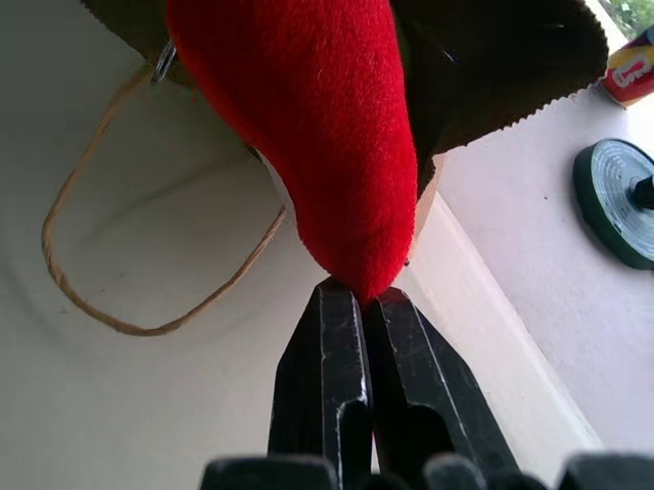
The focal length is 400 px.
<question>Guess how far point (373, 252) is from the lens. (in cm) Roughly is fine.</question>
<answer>Maybe 8 centimetres.</answer>
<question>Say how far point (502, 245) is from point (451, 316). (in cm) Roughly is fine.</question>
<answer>Best guess: 7 centimetres.</answer>
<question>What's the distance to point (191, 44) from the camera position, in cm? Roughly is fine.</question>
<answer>Around 7 centimetres.</answer>
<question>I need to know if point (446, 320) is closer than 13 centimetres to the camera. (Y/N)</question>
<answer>N</answer>
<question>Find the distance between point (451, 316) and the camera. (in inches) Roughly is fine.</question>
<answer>It's 9 inches away.</answer>
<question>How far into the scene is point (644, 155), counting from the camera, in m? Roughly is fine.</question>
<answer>Estimated at 0.34 metres.</answer>
